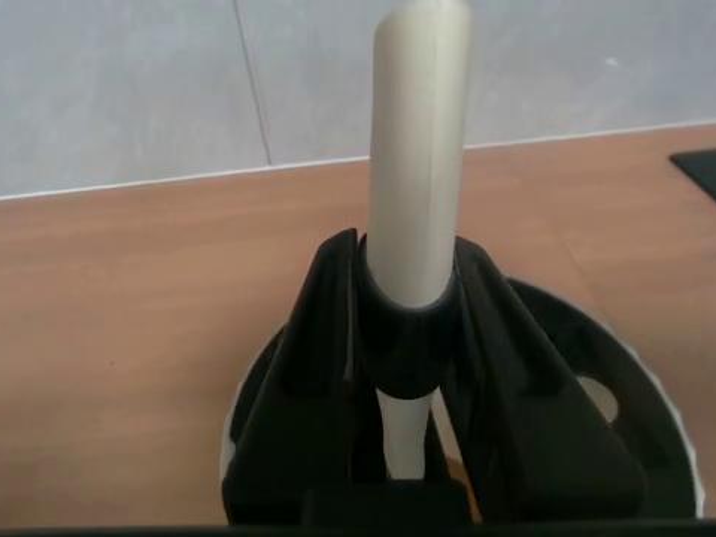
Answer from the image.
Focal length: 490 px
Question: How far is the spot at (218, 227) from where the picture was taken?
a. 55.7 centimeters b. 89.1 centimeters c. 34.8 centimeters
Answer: a.

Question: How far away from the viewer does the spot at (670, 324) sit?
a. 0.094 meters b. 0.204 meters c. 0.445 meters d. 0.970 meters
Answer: c.

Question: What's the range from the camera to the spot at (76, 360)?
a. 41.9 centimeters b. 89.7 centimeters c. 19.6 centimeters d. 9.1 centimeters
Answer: a.

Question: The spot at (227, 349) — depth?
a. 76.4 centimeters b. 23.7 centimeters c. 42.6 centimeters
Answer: c.

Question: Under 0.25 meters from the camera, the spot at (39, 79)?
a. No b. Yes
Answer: a.

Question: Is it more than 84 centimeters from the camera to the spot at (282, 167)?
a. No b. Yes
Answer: a.

